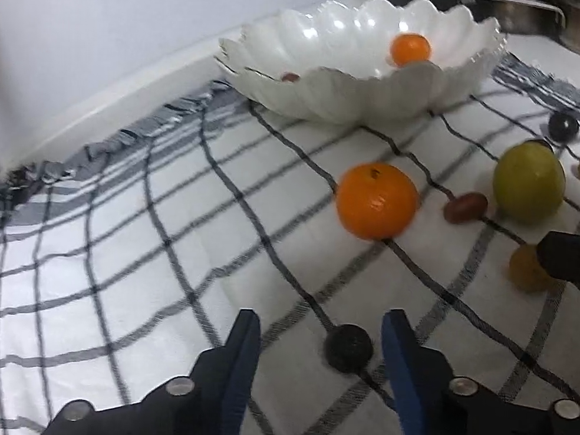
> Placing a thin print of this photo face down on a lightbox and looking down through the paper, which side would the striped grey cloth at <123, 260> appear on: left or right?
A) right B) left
A)
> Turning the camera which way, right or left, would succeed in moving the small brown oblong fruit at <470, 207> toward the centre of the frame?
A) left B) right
B)
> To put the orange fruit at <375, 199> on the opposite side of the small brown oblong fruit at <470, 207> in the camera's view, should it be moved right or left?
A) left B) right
B)
